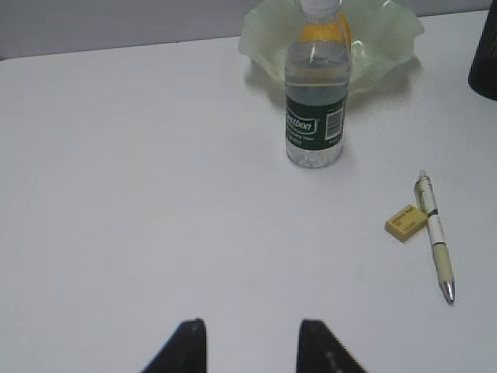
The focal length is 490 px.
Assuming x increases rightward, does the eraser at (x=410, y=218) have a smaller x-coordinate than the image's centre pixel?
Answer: No.
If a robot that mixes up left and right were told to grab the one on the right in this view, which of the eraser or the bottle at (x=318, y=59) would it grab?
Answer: The bottle.
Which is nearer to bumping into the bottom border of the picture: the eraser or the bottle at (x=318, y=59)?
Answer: The eraser.
